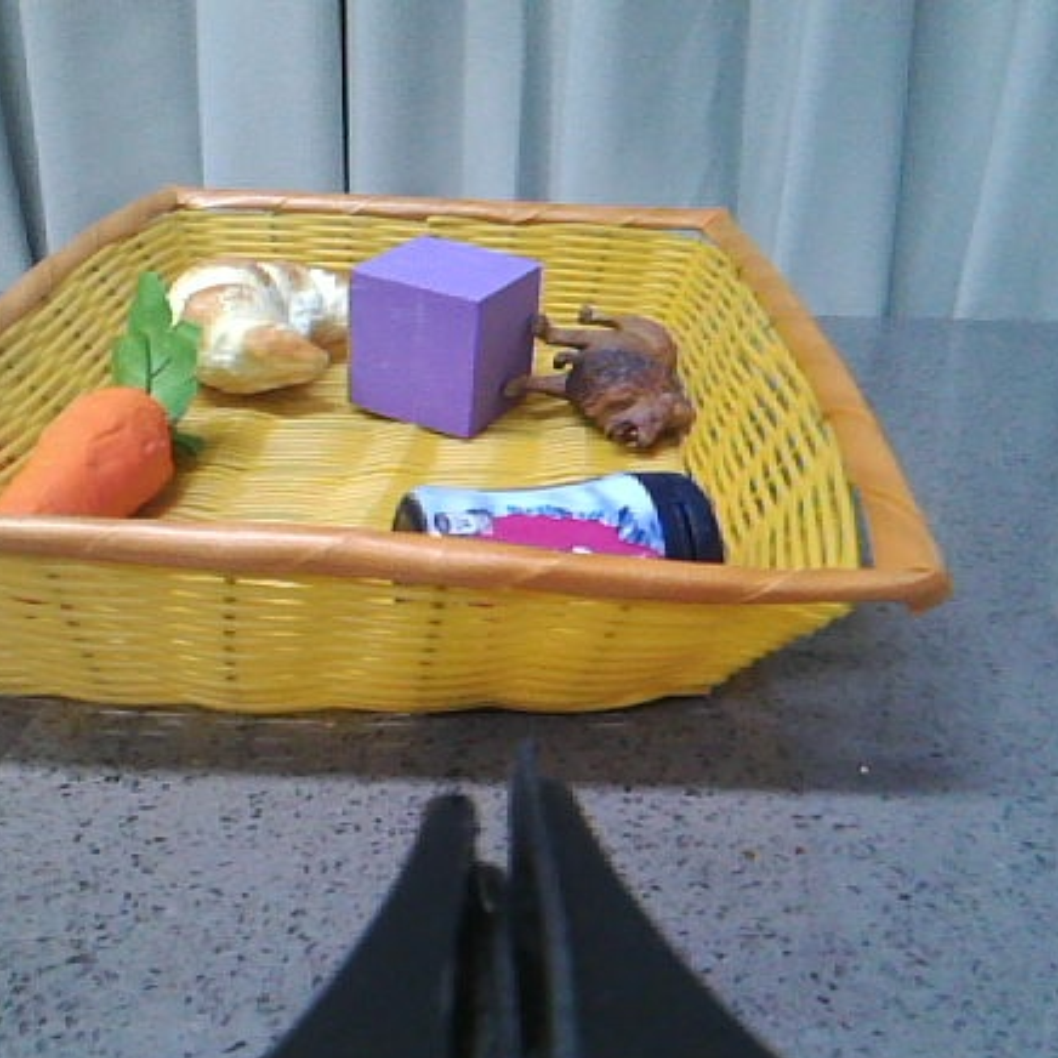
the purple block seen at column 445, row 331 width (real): 8.0 cm
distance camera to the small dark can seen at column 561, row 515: 29.8 cm
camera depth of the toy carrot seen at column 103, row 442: 38.3 cm
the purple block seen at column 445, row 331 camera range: 46.7 cm
